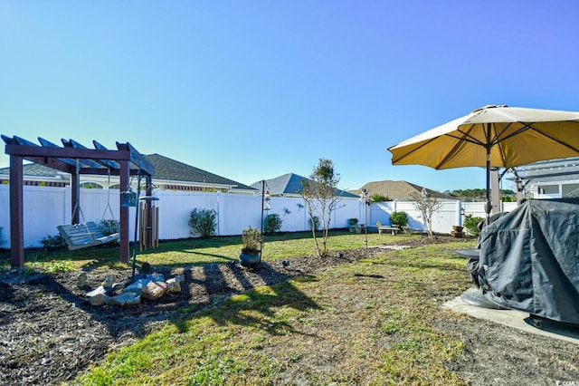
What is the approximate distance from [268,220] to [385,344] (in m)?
10.5

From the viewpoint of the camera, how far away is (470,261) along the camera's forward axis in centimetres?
332

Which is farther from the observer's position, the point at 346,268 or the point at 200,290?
the point at 346,268

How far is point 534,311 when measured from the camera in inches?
99.2

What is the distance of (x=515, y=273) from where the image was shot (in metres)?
2.65

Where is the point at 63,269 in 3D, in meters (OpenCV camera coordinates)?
(-4.18, 1.41, 5.08)

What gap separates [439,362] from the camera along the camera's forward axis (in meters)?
2.04

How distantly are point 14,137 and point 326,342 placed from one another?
6.76m

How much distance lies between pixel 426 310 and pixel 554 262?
4.23ft

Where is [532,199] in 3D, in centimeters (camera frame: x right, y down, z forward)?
(240, 7, 272)

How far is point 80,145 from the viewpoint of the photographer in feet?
19.6

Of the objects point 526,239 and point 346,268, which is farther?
point 346,268

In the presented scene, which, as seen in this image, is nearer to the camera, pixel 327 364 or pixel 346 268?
pixel 327 364

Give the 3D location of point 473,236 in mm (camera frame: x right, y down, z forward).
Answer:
(7631, 1781, 11383)

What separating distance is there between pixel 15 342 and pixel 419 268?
585 centimetres

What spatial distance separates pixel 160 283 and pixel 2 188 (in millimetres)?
6954

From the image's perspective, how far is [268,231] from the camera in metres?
12.7

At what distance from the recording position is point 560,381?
5.92 feet

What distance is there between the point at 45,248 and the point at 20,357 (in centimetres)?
694

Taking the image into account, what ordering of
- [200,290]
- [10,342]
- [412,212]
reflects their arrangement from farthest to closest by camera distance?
[412,212] → [200,290] → [10,342]

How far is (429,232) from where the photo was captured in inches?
436

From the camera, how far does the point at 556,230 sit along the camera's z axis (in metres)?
2.47

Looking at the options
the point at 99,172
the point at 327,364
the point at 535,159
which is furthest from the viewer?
the point at 99,172
